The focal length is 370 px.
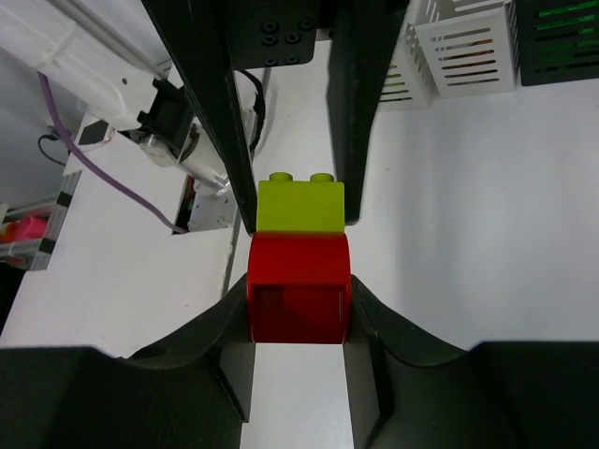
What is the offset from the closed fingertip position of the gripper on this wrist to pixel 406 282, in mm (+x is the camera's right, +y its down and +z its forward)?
(101, 30, 210)

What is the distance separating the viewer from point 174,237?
56.9cm

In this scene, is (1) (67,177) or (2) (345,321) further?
(1) (67,177)

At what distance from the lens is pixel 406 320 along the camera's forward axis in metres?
0.097

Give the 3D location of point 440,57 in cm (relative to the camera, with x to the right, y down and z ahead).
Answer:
(13.0, -16.7, 35.4)

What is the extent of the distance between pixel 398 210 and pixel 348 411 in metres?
0.204

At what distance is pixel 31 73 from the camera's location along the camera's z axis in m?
1.006

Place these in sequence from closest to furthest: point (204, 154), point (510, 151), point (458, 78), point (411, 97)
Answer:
point (510, 151)
point (458, 78)
point (411, 97)
point (204, 154)

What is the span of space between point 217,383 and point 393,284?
309 mm

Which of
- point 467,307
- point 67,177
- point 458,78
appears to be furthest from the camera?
point 67,177

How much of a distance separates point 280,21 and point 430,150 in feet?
0.954

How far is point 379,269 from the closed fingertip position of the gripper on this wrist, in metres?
0.243

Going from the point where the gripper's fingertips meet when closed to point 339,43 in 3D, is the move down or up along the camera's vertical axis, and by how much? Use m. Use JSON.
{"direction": "up", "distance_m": 0.088}

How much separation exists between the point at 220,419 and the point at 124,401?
38 millimetres

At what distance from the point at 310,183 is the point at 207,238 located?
1.373 feet

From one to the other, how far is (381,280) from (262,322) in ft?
0.887

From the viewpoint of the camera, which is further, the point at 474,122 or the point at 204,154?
the point at 204,154

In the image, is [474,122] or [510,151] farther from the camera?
[474,122]

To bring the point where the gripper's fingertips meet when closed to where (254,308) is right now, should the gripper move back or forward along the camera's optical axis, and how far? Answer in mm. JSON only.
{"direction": "back", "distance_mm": 33}

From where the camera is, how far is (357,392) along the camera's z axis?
102mm

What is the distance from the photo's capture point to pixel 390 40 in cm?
11.6

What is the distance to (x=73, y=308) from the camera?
0.653 metres

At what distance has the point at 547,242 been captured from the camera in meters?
0.307

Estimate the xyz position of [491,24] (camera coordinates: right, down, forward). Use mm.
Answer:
(154, -170, 303)

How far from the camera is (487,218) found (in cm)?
34.0

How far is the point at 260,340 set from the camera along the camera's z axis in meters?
0.122

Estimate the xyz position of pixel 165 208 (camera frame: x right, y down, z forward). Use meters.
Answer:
(-0.235, -0.035, 0.611)
